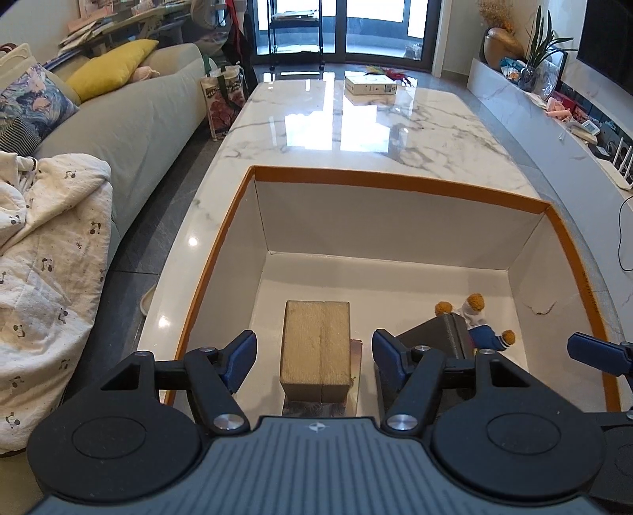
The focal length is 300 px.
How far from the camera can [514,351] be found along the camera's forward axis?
22.0cm

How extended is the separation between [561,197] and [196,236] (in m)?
1.501

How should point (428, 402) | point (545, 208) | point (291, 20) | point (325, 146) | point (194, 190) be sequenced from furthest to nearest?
1. point (291, 20)
2. point (194, 190)
3. point (325, 146)
4. point (545, 208)
5. point (428, 402)

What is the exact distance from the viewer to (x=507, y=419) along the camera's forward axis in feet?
0.170

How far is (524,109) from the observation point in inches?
45.88

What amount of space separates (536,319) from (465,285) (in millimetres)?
81

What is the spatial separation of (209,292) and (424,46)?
2658 millimetres

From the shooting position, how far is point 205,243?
0.316 metres

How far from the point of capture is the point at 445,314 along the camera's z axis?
7.04 inches

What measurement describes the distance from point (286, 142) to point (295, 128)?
5.4 cm

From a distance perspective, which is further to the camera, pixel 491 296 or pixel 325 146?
pixel 325 146

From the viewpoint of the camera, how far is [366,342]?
0.234 metres

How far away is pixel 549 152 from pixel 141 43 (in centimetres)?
196.1

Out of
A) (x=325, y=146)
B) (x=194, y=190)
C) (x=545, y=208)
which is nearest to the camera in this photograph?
(x=545, y=208)

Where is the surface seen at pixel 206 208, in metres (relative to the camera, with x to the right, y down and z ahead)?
(-0.135, -0.072, 0.352)

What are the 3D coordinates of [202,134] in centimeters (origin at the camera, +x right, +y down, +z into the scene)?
(-51.4, -60.6, 120.3)

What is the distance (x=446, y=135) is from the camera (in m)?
0.472

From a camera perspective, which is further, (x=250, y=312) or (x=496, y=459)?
(x=250, y=312)

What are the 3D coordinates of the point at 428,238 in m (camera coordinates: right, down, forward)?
(0.103, -0.025, 0.255)

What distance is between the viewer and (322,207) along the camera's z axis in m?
0.243

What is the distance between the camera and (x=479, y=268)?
0.909ft

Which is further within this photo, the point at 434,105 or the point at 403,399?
the point at 434,105

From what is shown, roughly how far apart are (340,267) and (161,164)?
0.794 m
